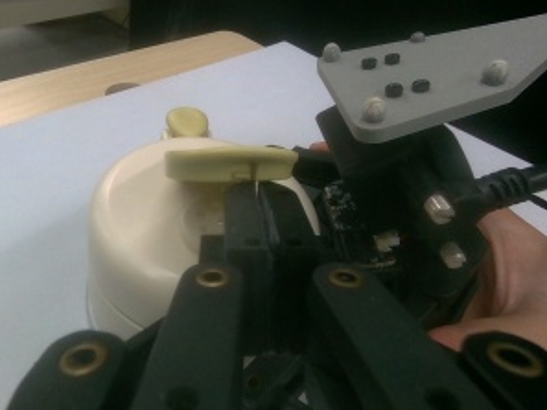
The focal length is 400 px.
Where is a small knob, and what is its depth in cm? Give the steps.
Pixel: (190, 120)
Opposite edges: (166, 122), (207, 122)
Size in the image = 207 - 166 = 41 px
Real size ≈ 1.7 cm
Distance from the camera = focal length · real size / size in the image = 400 · 1.7 / 41 = 16.6 cm
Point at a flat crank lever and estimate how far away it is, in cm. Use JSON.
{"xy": [227, 164], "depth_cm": 10.0}
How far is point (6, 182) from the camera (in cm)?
27.6
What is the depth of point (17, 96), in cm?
39.0
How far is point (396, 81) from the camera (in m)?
0.109
